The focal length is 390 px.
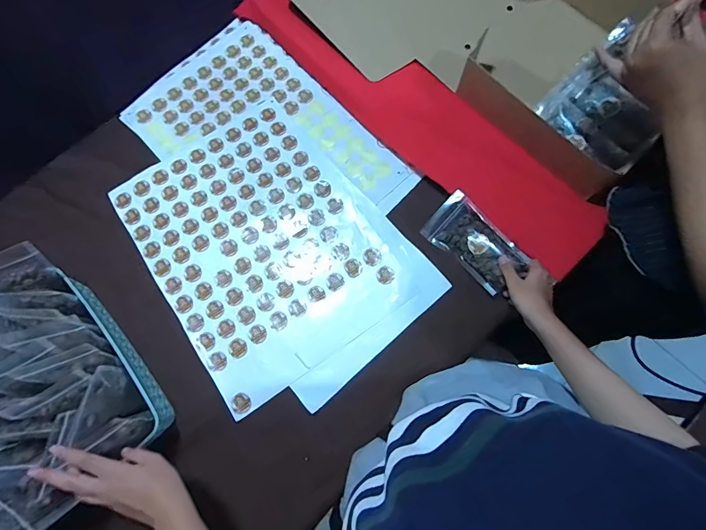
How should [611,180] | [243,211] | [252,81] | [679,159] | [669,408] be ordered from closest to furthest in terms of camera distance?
[679,159] < [611,180] < [243,211] < [252,81] < [669,408]

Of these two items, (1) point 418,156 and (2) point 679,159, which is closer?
(2) point 679,159

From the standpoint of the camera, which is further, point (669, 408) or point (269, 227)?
point (669, 408)

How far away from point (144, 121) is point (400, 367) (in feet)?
2.196

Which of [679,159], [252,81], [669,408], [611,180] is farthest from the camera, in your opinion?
[669,408]

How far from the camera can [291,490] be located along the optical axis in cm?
57.0

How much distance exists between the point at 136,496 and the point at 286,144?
0.582 metres

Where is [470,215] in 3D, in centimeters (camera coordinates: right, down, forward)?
(19.9, -8.3, 65.2)

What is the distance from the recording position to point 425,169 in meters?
0.794

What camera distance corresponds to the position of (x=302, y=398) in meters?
0.614

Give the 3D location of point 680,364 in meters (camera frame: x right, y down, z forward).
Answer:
(1.150, 0.348, 1.351)

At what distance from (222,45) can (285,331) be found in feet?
1.949

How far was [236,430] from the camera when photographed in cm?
59.1

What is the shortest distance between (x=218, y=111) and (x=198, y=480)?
0.642 metres

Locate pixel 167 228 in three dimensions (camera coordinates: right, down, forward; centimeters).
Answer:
(-33.2, -6.5, 69.0)

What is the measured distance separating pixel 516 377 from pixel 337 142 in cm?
50.2

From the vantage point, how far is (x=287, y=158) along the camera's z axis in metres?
0.721

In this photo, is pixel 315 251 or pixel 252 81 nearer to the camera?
pixel 315 251

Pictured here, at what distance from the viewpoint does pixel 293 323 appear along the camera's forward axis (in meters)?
0.644

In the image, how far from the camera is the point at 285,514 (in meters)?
0.555

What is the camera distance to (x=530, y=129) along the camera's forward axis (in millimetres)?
622

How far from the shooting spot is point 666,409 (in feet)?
3.253

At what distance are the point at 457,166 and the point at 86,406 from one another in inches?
28.07
